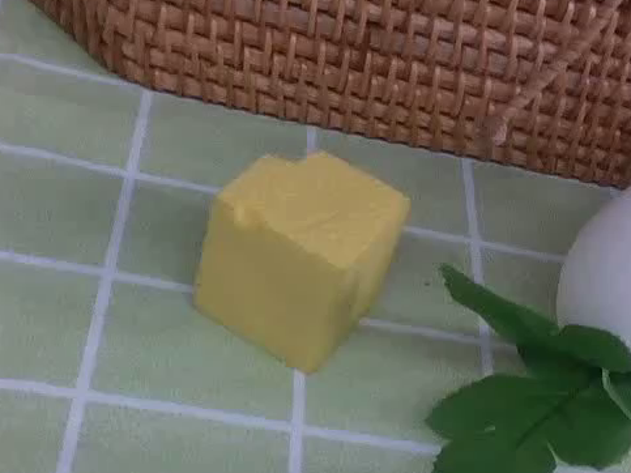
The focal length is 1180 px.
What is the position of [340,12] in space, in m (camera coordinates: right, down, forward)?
(0.007, -0.058, 0.313)

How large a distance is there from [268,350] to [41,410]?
0.06 metres

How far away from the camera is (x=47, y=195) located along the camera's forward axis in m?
0.30

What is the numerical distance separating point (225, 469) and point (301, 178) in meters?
0.07

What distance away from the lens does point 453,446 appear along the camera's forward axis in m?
0.26

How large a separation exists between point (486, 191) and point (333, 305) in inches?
4.11

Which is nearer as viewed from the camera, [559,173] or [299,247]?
[299,247]

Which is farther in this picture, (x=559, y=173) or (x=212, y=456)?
(x=559, y=173)

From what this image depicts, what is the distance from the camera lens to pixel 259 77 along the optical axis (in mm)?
328

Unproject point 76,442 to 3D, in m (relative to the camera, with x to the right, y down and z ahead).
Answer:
(-0.050, 0.043, 0.245)

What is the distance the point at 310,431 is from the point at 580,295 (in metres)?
0.07

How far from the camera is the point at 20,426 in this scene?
0.24 meters

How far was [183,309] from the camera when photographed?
0.28 metres

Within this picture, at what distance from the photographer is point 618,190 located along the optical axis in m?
0.35

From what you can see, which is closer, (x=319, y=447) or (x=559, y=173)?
(x=319, y=447)

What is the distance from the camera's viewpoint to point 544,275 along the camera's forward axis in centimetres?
32.7

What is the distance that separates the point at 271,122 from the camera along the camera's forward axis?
34.3cm

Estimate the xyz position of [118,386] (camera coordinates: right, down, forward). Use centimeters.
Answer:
(-4.3, 3.3, 26.0)

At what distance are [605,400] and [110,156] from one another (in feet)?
0.47

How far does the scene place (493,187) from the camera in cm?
34.9

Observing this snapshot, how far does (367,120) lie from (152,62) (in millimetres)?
62
